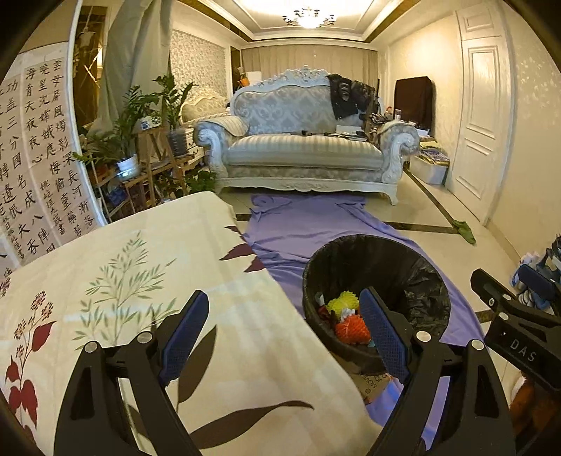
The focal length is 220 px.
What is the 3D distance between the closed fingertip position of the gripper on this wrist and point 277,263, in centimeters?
103.8

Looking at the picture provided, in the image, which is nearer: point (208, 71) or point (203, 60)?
point (203, 60)

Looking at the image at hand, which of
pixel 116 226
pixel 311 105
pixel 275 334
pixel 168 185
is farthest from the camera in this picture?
pixel 311 105

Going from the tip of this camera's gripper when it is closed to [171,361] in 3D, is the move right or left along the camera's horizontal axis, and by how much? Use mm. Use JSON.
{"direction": "left", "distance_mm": 42}

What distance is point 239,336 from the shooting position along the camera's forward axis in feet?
0.644

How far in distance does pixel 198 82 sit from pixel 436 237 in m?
4.131

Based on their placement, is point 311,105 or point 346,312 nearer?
point 346,312

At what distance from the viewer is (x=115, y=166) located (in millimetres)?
1154

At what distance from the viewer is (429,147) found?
213.4 cm

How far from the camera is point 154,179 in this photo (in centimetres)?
125.4

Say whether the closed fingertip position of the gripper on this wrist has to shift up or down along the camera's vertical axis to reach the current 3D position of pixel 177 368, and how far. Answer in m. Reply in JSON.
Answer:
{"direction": "down", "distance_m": 0.018}

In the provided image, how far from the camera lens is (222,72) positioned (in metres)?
3.574

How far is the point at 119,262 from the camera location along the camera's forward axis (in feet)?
0.936

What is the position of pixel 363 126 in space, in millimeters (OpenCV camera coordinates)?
(797, -1086, 1830)

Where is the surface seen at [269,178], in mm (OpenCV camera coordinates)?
(-118, -479, 1733)

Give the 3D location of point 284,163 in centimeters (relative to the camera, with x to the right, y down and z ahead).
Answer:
(1.2, -57.3, 164.7)

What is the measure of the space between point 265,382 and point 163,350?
0.432 ft

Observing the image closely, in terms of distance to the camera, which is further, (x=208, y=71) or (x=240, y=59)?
(x=240, y=59)

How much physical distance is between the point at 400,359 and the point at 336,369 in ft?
0.421

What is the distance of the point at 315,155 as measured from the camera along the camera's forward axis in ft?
5.134

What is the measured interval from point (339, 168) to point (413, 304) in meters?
1.471

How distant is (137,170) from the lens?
113.2 centimetres

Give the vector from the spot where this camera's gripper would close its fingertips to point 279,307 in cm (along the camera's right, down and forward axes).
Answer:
(-0.4, 4.3, 9.5)

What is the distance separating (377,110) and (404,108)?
6.160 feet

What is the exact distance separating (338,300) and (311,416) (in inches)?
13.07

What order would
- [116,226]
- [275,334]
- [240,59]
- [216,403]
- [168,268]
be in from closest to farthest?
1. [216,403]
2. [275,334]
3. [168,268]
4. [116,226]
5. [240,59]

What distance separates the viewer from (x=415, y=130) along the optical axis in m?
1.370
